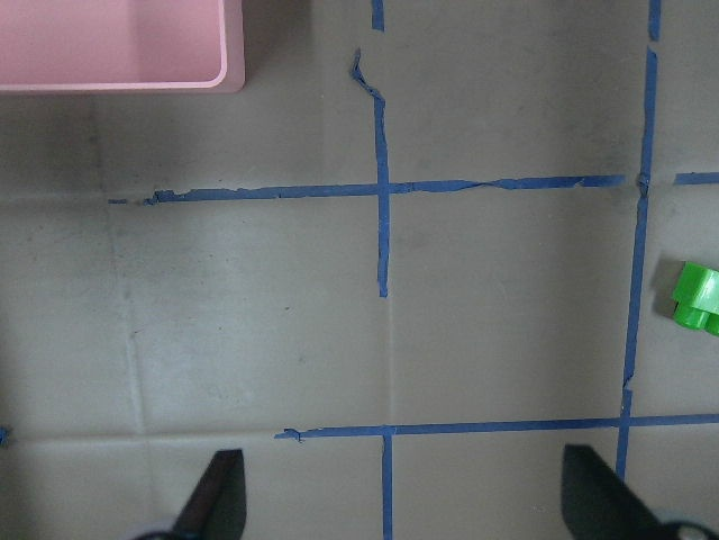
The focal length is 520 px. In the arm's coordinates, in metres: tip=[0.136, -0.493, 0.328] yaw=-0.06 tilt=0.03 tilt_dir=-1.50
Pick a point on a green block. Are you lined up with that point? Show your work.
Green block: pixel (694, 295)
Going straight down, the gripper lands at: (373, 280)
Gap right in the picture: about 0.287 m
Gap up in the picture: about -0.016 m
Picture right, in the arm's axes = (cos(yaw), sin(yaw)) = (cos(-0.06), sin(-0.06)) = (0.998, -0.060)
Picture up, in the arm's axes = (-sin(yaw), cos(yaw)) = (0.060, 0.998)
Move = gap right * picture right + gap up * picture up = 0.287 * (0.998, -0.060) + (-0.016) * (0.060, 0.998) = (0.285, -0.033) m
Target = tip + move = (0.136, -0.493) + (0.285, -0.033) = (0.421, -0.526) m
Distance to move = sqrt(0.285^2 + (-0.033)^2) = 0.287 m
Lined up (within 0.02 m)? 0.287 >= 0.02, so no
